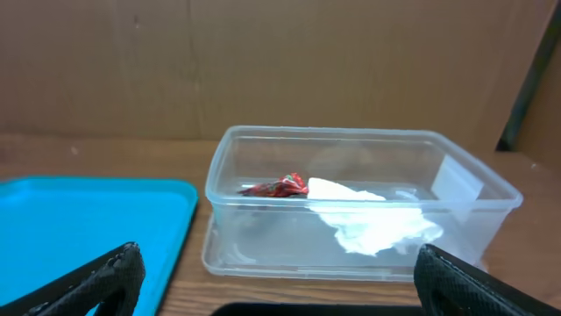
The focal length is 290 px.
Please say whether the white tissue seen at column 374, row 228 lies to the right of the robot's hand. Write 1 for yes and 0 for no. Answer: 1
By how much should the gripper move forward to bring its tips level with the white tissue seen at column 374, row 228 (centimetres)? Answer: Approx. 17.2 cm.
